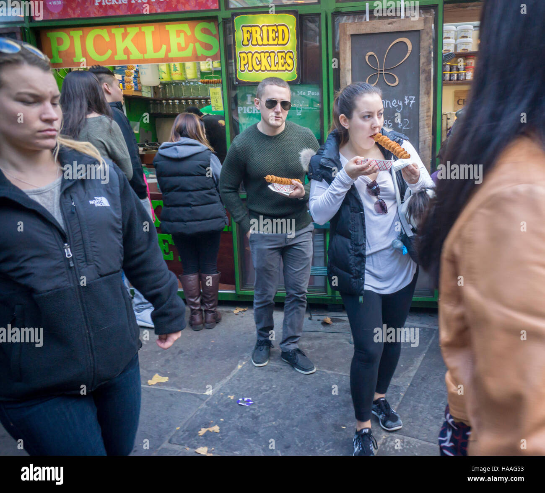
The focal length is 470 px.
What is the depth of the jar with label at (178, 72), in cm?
660.5
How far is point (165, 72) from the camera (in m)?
6.988
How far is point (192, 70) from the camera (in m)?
6.445
